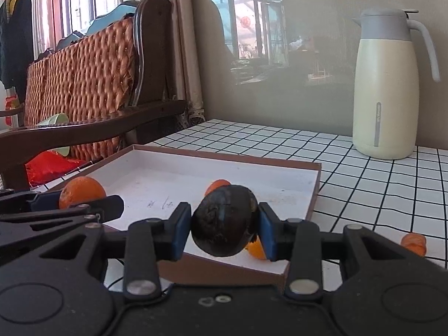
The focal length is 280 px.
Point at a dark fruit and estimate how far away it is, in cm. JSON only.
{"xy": [225, 220], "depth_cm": 12.5}
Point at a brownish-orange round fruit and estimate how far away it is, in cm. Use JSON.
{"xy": [83, 188], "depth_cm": 19.2}
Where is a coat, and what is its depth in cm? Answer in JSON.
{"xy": [9, 46], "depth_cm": 163.6}
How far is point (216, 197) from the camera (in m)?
0.134
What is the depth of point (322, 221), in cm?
30.8
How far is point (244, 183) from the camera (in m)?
0.409
